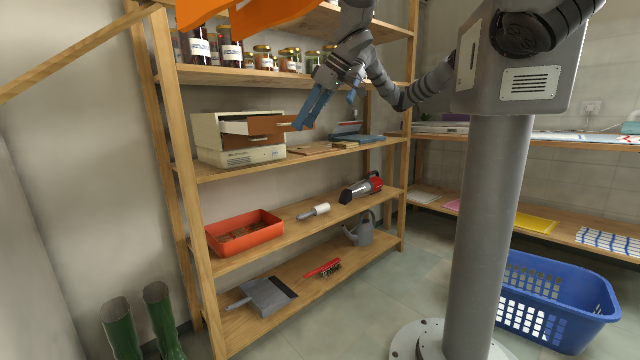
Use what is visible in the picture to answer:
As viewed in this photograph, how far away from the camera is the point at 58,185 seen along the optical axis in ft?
2.815

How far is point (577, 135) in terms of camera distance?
1.407 metres

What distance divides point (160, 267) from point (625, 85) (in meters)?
2.705

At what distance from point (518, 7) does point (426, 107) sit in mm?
1785

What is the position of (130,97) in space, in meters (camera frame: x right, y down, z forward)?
(-0.719, -0.313, 0.945)

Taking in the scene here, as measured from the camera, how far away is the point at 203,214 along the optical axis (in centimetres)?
120.8

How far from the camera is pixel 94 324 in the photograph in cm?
99.6

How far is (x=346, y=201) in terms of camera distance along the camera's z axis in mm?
1494

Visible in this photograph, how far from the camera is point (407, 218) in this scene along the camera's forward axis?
96.33 inches

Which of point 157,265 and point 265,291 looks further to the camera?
point 265,291

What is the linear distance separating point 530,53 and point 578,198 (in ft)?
5.937

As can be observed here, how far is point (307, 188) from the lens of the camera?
1.632 m

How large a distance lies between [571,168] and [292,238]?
195.9 centimetres

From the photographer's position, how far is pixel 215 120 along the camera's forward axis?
839 millimetres

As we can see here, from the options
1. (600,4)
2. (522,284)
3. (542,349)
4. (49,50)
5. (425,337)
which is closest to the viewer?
(600,4)

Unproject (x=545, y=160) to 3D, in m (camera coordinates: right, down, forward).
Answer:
(1.622, -0.140, 1.792)

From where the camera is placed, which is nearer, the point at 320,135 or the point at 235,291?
the point at 235,291

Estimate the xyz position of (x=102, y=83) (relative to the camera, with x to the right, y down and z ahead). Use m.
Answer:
(-0.774, -0.343, 0.886)

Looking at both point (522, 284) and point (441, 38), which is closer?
point (522, 284)

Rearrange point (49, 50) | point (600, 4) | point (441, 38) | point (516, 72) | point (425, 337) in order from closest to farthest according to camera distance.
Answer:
point (600, 4) < point (516, 72) < point (49, 50) < point (425, 337) < point (441, 38)

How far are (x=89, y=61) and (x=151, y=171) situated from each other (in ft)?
1.385

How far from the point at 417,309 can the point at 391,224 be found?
1.036 metres

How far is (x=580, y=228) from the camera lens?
4.897 ft
